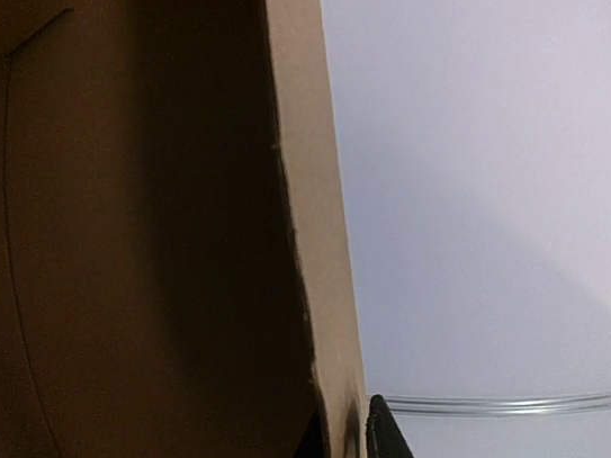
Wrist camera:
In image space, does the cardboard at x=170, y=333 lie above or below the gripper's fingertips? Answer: above
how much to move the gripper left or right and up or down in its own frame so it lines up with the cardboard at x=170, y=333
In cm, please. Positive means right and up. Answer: -7.6, -2.2
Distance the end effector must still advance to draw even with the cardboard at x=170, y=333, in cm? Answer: 5.0
